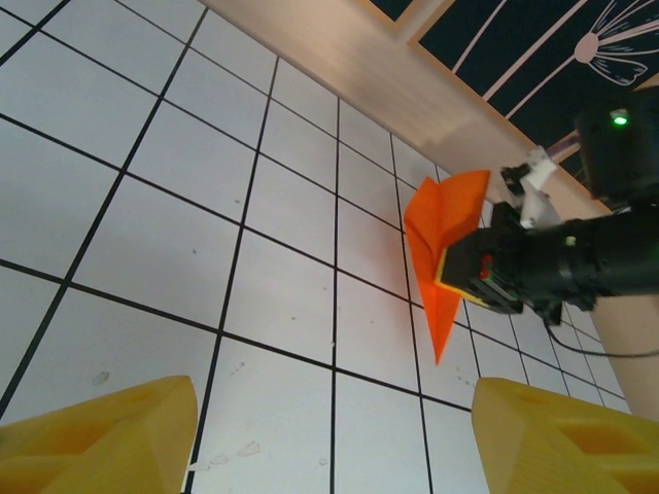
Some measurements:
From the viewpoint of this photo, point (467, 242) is 345 mm away.
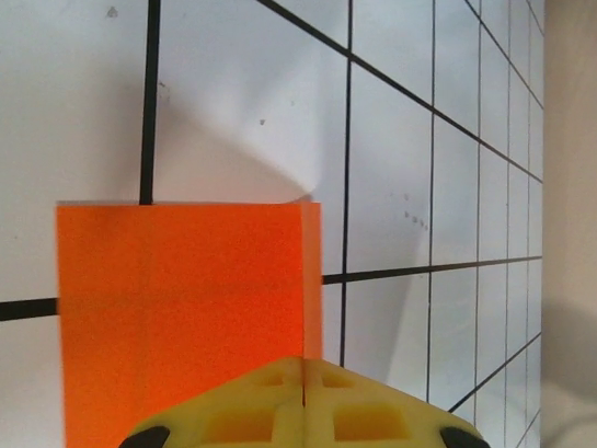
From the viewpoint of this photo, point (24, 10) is 91 mm away.
